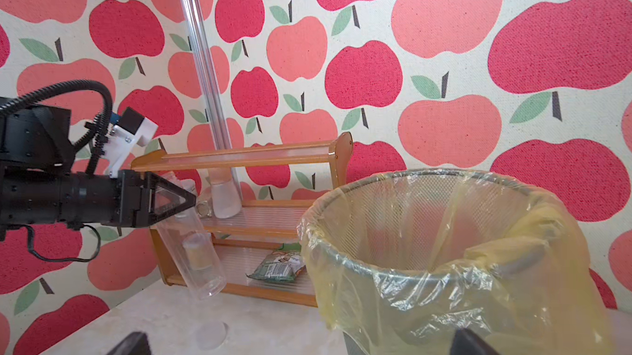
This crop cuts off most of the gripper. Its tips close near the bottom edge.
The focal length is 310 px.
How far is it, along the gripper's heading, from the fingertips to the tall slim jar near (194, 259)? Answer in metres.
0.281 metres
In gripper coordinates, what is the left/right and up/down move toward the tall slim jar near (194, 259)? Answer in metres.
left by 0.146 metres, down by 0.214 metres
